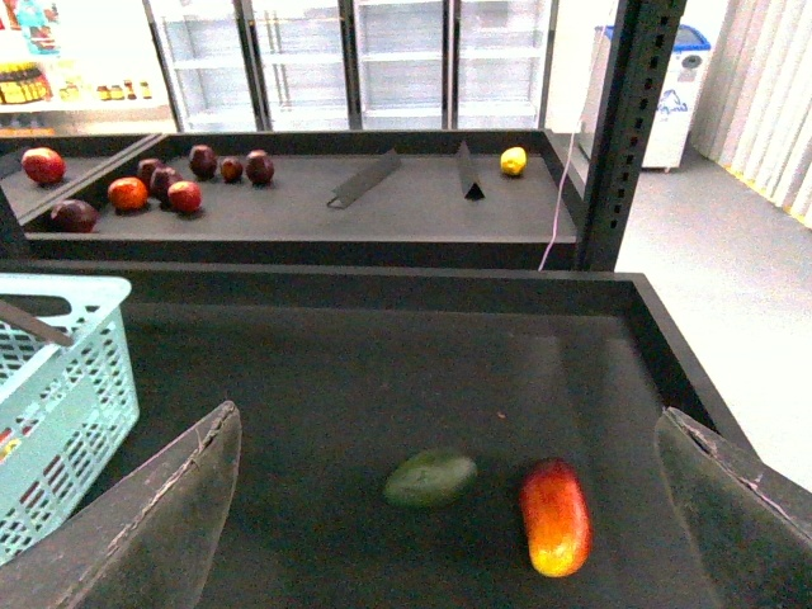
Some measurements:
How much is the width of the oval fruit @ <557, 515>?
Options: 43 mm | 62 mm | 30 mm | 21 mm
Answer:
62 mm
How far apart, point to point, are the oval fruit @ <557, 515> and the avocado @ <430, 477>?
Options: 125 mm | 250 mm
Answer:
125 mm
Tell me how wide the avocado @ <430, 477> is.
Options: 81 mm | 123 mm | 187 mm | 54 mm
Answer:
54 mm
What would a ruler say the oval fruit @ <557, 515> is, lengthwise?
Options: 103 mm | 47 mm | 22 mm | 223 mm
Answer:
103 mm
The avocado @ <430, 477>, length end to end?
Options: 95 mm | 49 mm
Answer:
95 mm
